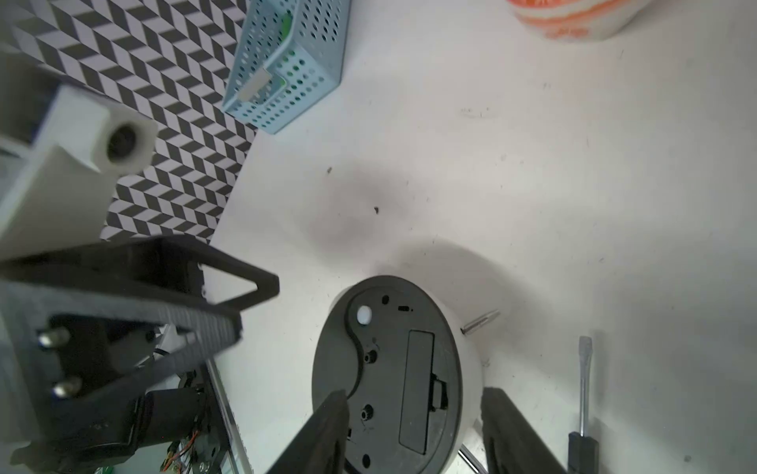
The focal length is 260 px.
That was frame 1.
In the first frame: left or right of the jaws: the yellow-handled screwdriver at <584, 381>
right
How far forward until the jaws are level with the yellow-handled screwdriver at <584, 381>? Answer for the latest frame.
~34 mm
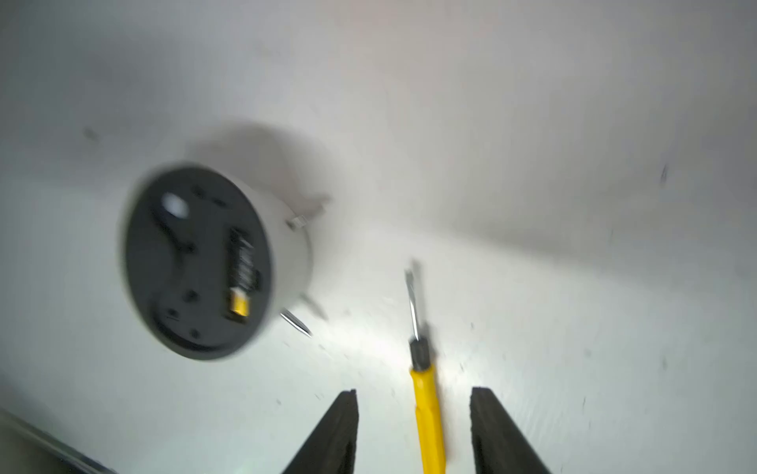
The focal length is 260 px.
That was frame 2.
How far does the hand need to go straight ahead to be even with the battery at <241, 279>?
~76 mm
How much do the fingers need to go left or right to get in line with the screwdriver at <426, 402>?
15 mm to the right
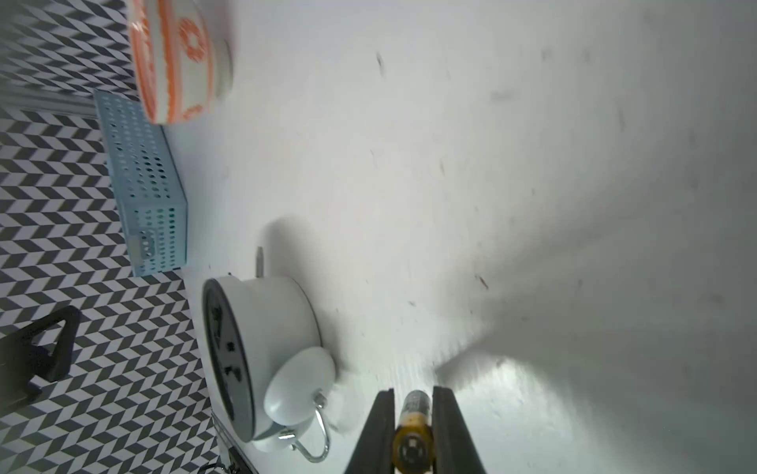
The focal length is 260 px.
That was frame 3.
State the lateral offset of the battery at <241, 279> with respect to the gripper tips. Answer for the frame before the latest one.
103 mm to the left
